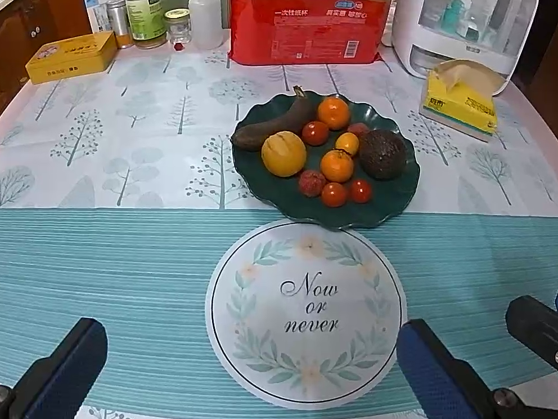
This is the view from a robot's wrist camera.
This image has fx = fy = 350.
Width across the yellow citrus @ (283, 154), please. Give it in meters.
0.051 m wide.
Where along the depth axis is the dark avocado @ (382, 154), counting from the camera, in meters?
0.372 m or so.
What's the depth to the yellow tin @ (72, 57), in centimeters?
Somewhere near 54.8 cm.
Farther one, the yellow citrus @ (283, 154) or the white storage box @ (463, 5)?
I'd go with the white storage box.
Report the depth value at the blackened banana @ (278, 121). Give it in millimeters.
The blackened banana @ (278, 121) sits about 422 mm away.
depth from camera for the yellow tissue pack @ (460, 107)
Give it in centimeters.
It's about 45.1 cm away.
